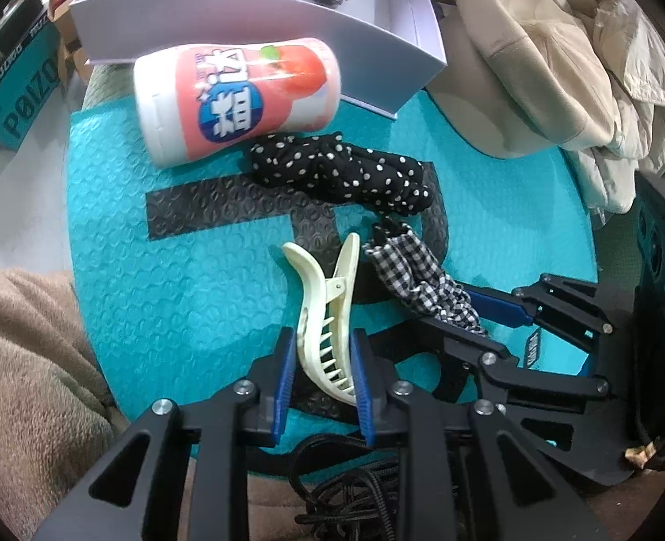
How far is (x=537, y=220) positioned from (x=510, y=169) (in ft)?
0.229

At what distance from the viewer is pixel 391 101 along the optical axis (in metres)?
0.146

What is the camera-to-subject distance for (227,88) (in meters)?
0.082

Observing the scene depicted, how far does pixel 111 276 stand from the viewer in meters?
0.097

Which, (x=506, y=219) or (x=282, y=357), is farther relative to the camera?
(x=506, y=219)

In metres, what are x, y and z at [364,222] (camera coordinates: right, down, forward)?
(0.018, -0.027, 0.149)

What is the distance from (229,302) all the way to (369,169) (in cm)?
9.3

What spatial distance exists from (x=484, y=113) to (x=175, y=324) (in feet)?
0.784

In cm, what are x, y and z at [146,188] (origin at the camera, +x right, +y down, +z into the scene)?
(-8.9, -3.9, 10.4)

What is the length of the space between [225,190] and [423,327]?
0.124m

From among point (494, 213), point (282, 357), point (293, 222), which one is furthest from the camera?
point (494, 213)

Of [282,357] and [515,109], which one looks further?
[515,109]

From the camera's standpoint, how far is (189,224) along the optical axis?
0.113 metres

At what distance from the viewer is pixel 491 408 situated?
0.215ft

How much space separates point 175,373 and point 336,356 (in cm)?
7.9

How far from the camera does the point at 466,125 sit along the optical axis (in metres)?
0.174

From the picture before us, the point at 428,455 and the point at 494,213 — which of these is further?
the point at 494,213

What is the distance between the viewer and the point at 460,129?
18.0cm

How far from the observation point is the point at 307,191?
0.134 m

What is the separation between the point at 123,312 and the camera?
0.325 ft

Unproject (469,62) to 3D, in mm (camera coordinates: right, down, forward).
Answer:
(95, -141, 127)

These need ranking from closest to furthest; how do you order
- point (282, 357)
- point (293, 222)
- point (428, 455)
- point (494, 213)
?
point (428, 455) → point (282, 357) → point (293, 222) → point (494, 213)

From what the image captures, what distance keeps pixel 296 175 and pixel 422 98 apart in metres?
0.136
